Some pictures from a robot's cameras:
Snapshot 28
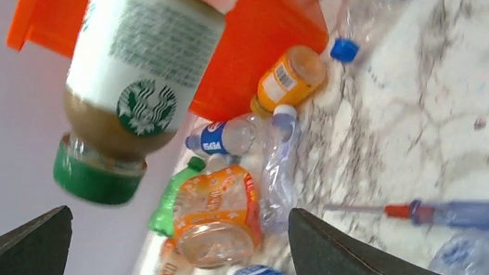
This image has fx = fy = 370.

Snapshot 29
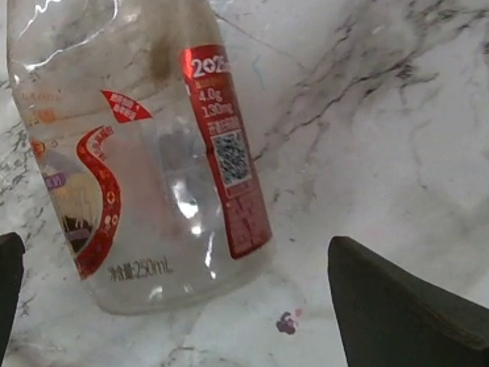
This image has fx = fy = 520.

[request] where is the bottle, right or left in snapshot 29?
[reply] left
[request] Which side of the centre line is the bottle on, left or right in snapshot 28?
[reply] left
